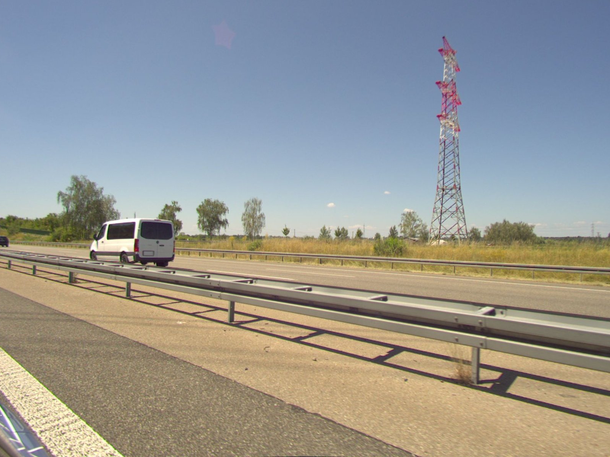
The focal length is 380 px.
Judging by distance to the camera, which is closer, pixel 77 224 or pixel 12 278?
pixel 12 278

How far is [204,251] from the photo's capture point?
16.3 m

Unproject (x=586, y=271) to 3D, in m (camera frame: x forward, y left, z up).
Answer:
(17.51, -13.01, -1.95)

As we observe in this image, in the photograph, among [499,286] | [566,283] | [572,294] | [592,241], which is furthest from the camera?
[592,241]

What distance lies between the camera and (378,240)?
28933 mm

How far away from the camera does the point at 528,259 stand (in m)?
22.6

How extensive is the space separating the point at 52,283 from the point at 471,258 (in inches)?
897

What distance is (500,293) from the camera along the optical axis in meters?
12.1

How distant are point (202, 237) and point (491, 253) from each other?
18598mm

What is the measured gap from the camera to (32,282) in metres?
12.1

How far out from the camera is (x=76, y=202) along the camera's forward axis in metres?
79.7

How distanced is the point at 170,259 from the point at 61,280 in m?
3.73

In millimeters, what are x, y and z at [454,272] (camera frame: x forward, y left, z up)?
(21858, -8594, -2457)

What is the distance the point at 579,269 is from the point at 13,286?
22.3m

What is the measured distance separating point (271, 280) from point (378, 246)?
1622 centimetres

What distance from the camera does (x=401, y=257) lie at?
26.6 meters

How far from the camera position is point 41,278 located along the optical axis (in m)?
13.1

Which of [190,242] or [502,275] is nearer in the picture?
[190,242]

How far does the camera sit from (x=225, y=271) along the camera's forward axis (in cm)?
1920

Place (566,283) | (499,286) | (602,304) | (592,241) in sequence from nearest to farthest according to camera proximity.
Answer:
(602,304) < (499,286) < (566,283) < (592,241)

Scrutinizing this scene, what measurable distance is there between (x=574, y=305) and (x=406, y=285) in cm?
541

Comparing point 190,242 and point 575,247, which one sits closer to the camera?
point 190,242

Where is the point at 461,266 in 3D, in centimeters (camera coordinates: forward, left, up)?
(2130, -875, -206)
